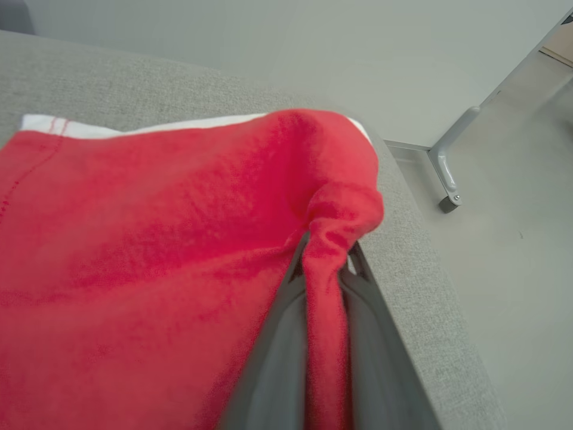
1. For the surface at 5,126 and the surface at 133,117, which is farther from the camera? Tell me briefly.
Looks like the surface at 133,117.
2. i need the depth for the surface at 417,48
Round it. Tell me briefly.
Around 24 inches.
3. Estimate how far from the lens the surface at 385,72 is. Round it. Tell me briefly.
It's 25 inches away.
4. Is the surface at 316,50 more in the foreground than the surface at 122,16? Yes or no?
no
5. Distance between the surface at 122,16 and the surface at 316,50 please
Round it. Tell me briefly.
Estimated: 13 inches.
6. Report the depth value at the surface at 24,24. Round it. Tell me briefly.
I'd say 18 inches.
